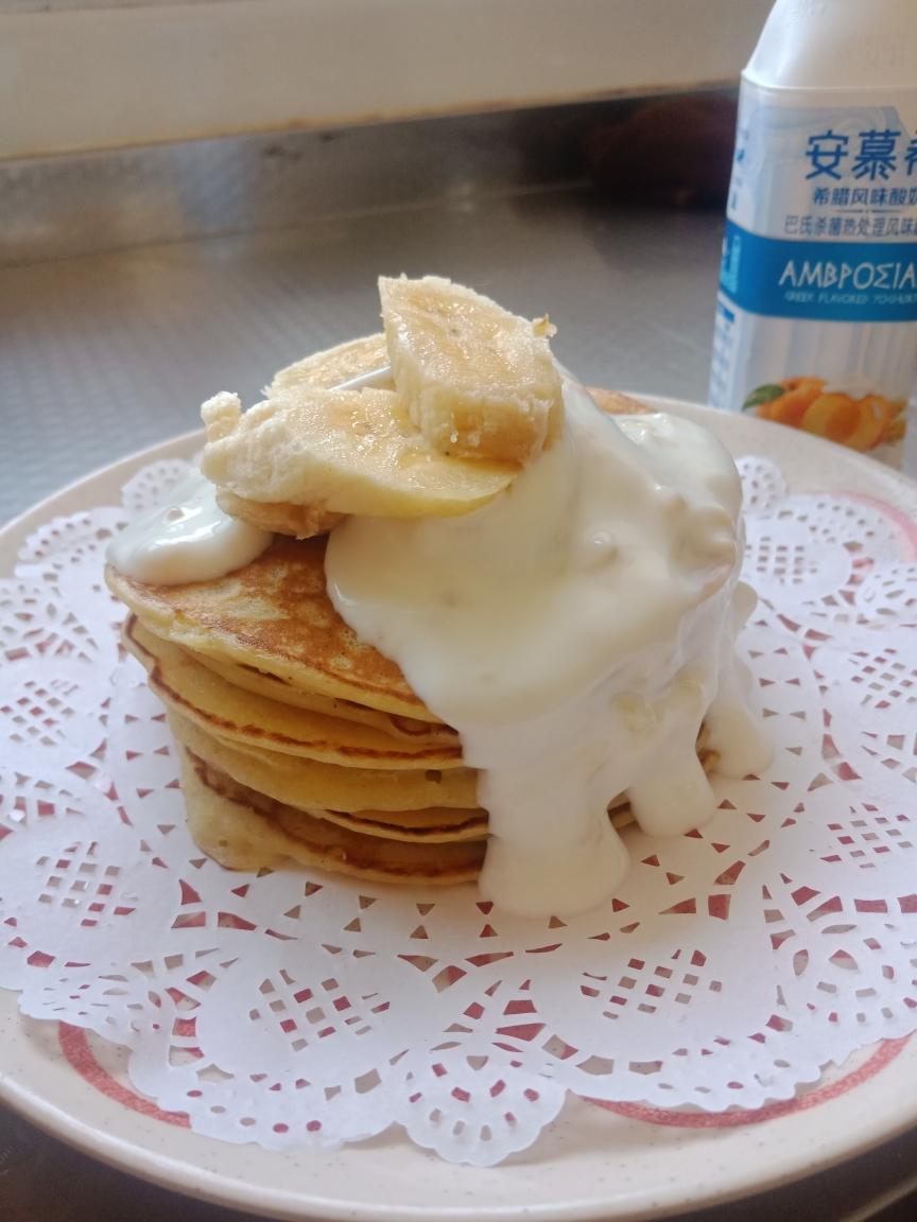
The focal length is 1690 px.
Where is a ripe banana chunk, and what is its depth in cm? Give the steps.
Position in the image: (340, 456)
Edges: (208, 434), (508, 483)
Apparent size = √((508 - 208)² + (483 - 434)²) = 304 px
True size ≈ 4.6 cm
Distance = focal length × true size / apparent size = 1690 × 4.6 / 304 = 25.6 cm
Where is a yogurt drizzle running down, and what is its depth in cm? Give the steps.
Position in the image: (571, 642)
Edges: (568, 913), (578, 388)
Apparent size = √((578 - 568)² + (913 - 388)²) = 525 px
True size ≈ 8.1 cm
Distance = focal length × true size / apparent size = 1690 × 8.1 / 525 = 26.1 cm
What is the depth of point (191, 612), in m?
0.262
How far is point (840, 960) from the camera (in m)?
0.245
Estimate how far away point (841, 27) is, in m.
0.313
